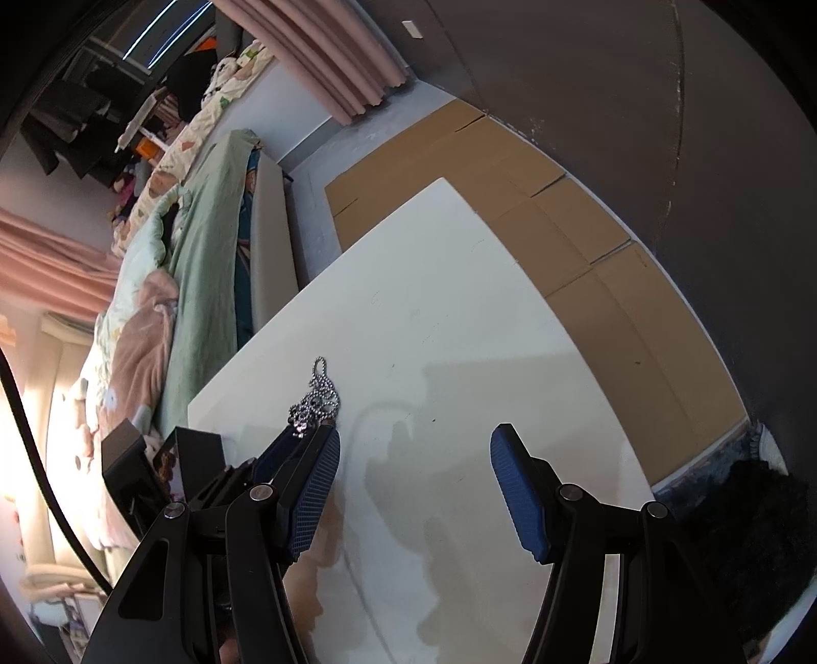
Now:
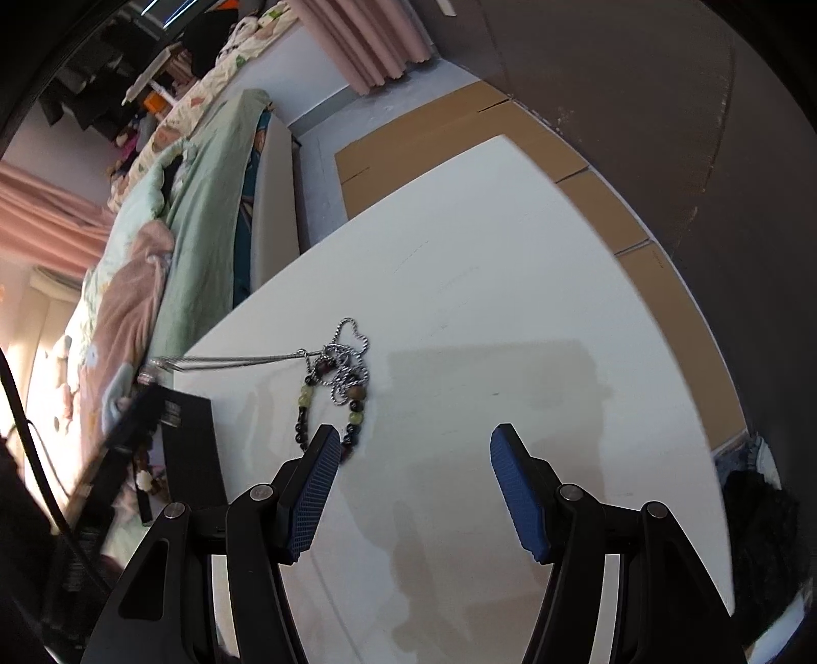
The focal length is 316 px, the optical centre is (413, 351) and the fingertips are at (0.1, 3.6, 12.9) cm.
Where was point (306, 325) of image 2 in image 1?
[304, 358]
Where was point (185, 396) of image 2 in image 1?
[198, 433]
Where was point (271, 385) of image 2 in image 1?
[274, 418]
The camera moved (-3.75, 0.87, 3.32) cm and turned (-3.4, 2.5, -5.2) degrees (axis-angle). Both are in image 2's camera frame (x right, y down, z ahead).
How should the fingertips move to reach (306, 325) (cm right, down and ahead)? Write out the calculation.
Match in image 1: (304, 358)
Lens distortion: too large to triangulate
Depth ≈ 22.9 cm
Right of the camera ≈ -8.1 cm
Down from the camera ≈ -2.0 cm
Offset = (right, down, depth) − fingertips = (-8.1, -2.0, 22.9) − (0.1, 3.6, 12.9) = (-8.2, -5.6, 10.0) cm
Between the fingers? no
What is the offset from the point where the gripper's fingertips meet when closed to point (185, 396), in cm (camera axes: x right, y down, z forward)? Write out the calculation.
Match in image 1: (198, 433)
Lens distortion: too large to triangulate
Depth ≈ 23.6 cm
Right of the camera ≈ -21.2 cm
Down from the camera ≈ 4.1 cm
Offset = (right, down, depth) − fingertips = (-21.2, 4.1, 23.6) − (0.1, 3.6, 12.9) = (-21.3, 0.5, 10.7) cm
Between the fingers? no
